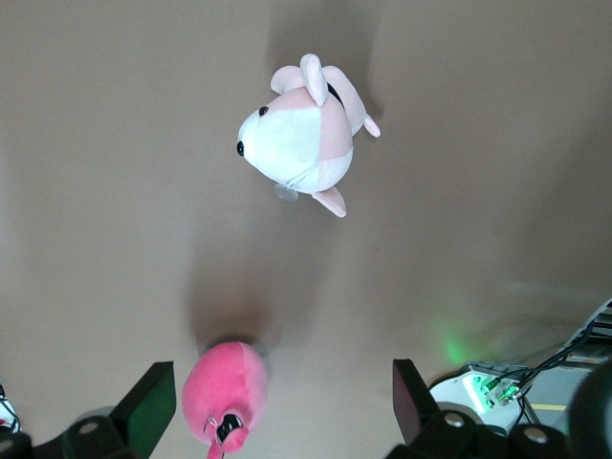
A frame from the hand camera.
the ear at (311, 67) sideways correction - Right: 1.5 centimetres
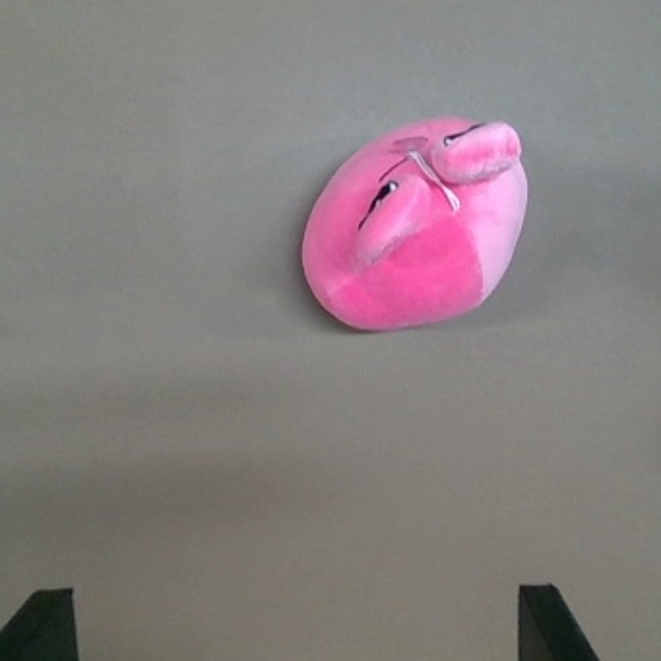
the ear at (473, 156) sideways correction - Right: 9.4 centimetres
